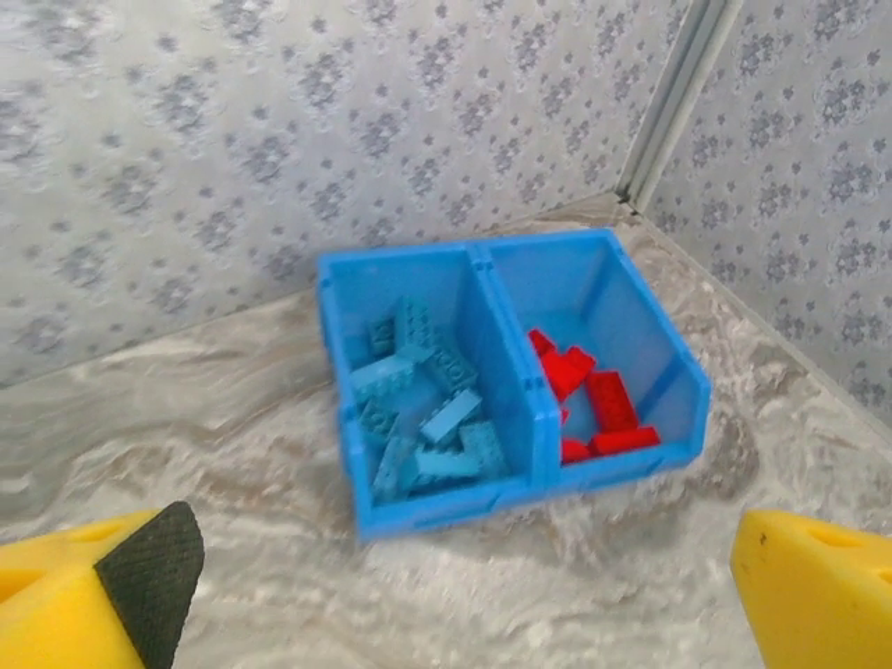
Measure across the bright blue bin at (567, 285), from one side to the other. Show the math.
Physical span ≈ 24.7 cm
Edge pixels: (498, 239), (537, 500)
Span in the image = √((537 − 498)² + (500 − 239)²) = 264 px
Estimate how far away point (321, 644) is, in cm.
40.4
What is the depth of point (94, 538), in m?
0.078
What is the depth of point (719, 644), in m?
0.436
